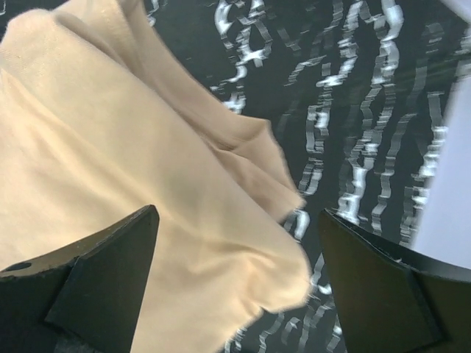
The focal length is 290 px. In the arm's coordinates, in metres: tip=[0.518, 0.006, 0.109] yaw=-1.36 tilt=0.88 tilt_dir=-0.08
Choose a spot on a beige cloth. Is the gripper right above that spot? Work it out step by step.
Beige cloth: at (110, 132)
Going straight down, the gripper lands at: (197, 198)
Offset right in the picture ≈ -0.060 m
Offset up in the picture ≈ 0.044 m
Picture right, in the arm's axes = (cos(yaw), sin(yaw)) = (cos(-1.36), sin(-1.36)) = (0.209, -0.978)
Picture up, in the arm's axes = (-sin(yaw), cos(yaw)) = (0.978, 0.209)
Move = offset right × picture right + offset up × picture up = -0.060 × (0.209, -0.978) + 0.044 × (0.978, 0.209) = (0.030, 0.068) m
Target = tip + move = (0.518, 0.006) + (0.030, 0.068) = (0.548, 0.074) m
Length of the move = √(0.030² + 0.068²) = 0.074 m
Lined up (within 0.02 m)? 0.074 ≥ 0.02, so no
